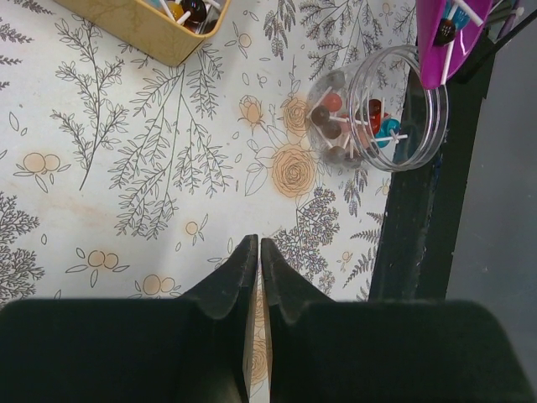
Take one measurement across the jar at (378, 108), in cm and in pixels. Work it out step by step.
Real span ≈ 9.9 cm
Edge pixels: (309, 108), (447, 108)
Span in pixels = 447 - 309 = 138 px
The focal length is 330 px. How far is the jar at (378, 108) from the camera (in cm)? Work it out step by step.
Distance from the camera = focal length × real span / span in pixels = 330 × 9.9 / 138 = 23.7 cm
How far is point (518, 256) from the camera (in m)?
0.444
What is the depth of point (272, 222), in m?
0.246
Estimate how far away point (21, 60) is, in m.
0.165
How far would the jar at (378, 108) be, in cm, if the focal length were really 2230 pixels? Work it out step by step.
Distance from the camera = focal length × real span / span in pixels = 2230 × 9.9 / 138 = 160.0 cm
